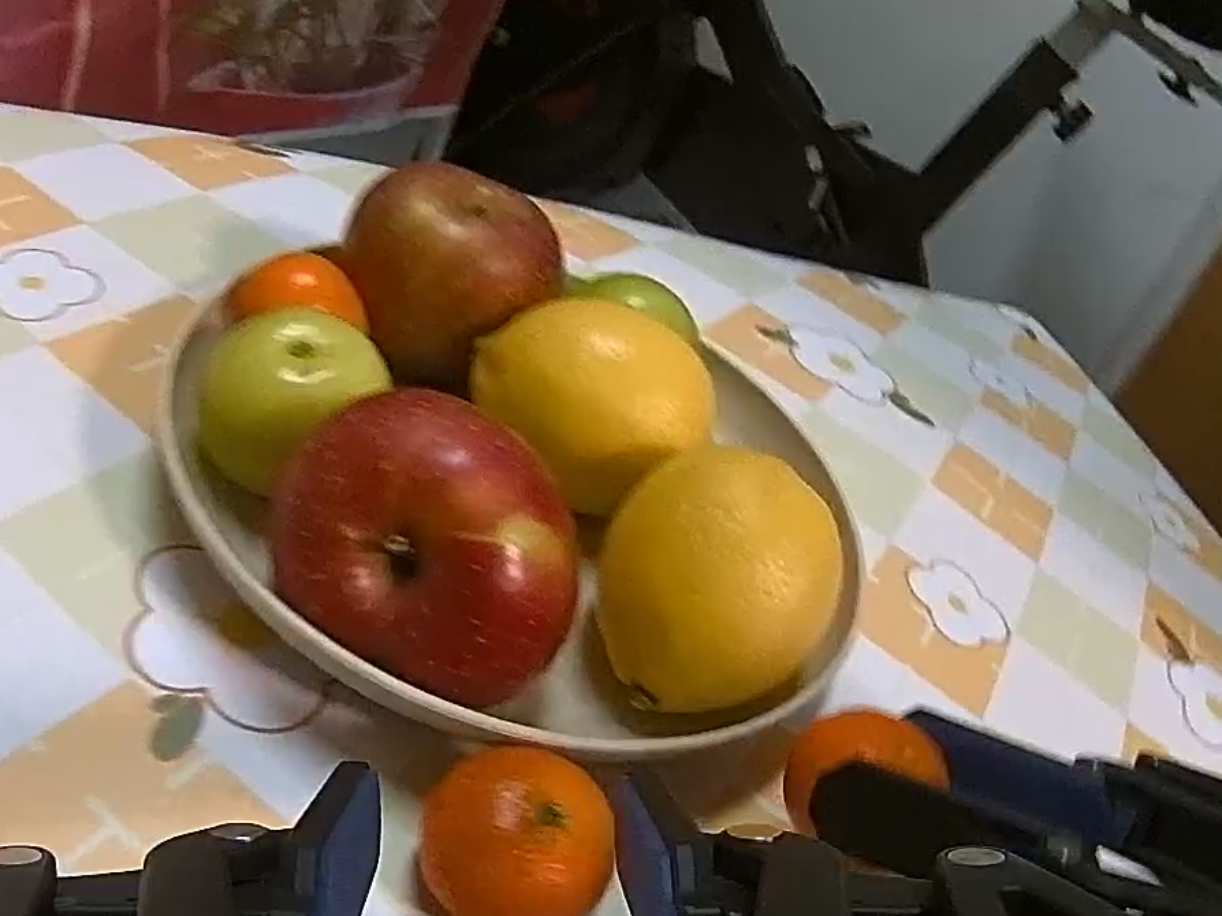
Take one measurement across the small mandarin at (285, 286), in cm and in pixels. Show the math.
Actual span ≈ 3.4 cm
Edge pixels: (236, 282), (359, 294)
Span in pixels = √((359 - 236)² + (294 - 282)²) = 124 px
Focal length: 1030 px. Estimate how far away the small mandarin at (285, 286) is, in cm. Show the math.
Depth = focal length × actual span / span in pixels = 1030 × 3.4 / 124 = 28.2 cm
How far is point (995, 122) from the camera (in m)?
0.985
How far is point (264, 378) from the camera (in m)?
0.231
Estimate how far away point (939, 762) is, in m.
0.199
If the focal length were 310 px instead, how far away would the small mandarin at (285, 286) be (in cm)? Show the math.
Depth = focal length × actual span / span in pixels = 310 × 3.4 / 124 = 8.5 cm
